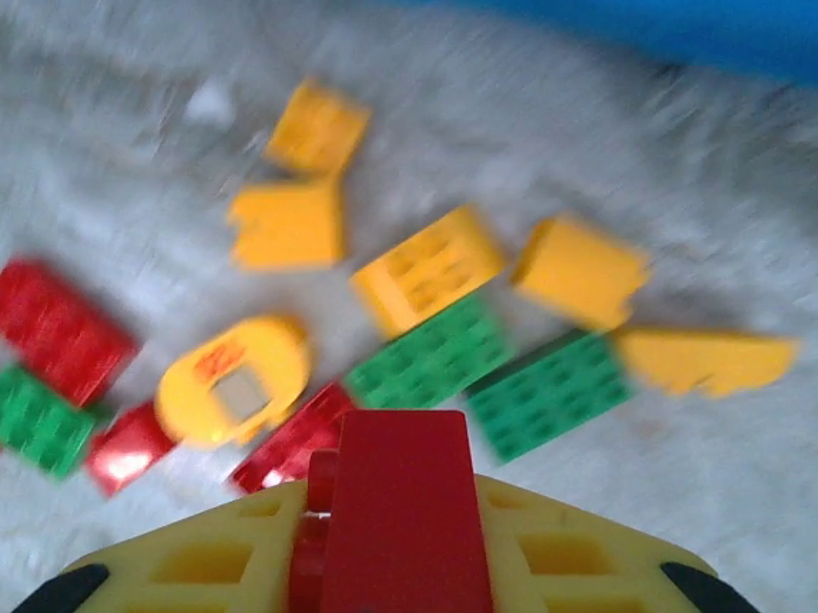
Q: Suppose a light puff of air blows the red lego seen at (x=67, y=342) slightly toward the camera's left. Do the red lego seen at (x=67, y=342) and the green brick seen at (x=567, y=382) end up further apart or closer together?
A. closer together
B. further apart
A: B
Q: An arrow in the image starts at the green brick seen at (x=567, y=382) and ends at the red lego seen at (x=67, y=342). Ignoring vertical movement, which way does it point, left or right?
A. right
B. left
A: B
